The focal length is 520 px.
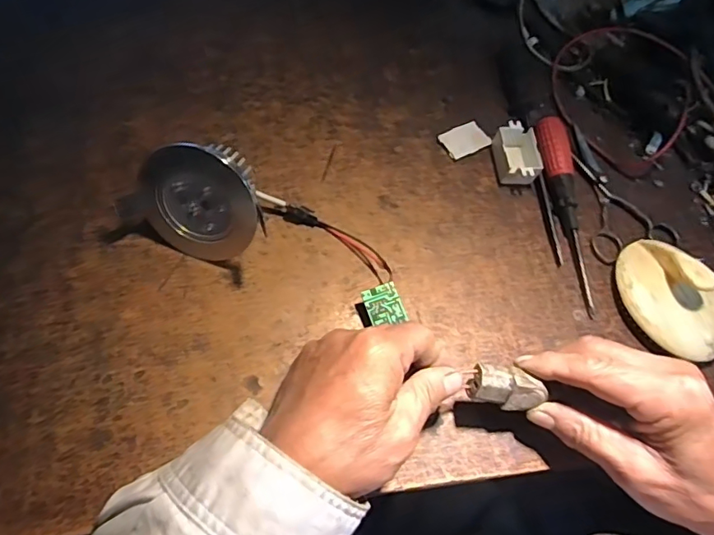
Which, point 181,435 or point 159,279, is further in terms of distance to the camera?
point 159,279

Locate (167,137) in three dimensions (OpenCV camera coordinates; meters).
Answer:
(-0.149, -0.102, 0.399)

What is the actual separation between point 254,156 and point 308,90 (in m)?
0.085

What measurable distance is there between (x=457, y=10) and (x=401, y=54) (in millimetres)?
80

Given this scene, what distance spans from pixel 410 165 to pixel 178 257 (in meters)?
0.197

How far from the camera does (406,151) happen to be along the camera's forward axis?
1.412 ft

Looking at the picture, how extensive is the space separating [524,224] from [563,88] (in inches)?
6.20

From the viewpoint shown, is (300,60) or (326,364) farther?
(300,60)

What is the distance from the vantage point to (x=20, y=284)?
326mm

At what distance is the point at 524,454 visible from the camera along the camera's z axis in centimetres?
33.9

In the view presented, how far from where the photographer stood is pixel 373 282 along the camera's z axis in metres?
0.373

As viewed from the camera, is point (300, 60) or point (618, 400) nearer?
point (618, 400)

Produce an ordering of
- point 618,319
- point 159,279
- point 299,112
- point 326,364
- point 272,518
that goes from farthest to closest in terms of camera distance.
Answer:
point 299,112
point 618,319
point 159,279
point 326,364
point 272,518

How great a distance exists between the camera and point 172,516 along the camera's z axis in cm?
23.7

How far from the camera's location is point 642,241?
16.05 inches

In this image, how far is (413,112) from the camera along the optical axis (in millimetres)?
452

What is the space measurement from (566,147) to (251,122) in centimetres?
25.2

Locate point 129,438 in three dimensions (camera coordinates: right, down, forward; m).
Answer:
(-0.137, 0.102, 0.301)

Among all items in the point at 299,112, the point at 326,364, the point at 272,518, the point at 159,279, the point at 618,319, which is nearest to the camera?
the point at 272,518

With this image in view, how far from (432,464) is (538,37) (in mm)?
407

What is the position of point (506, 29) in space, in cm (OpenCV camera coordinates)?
(13.5, -21.8, 49.2)

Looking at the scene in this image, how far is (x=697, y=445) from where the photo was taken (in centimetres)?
28.2

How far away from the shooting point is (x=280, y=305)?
35.5 cm
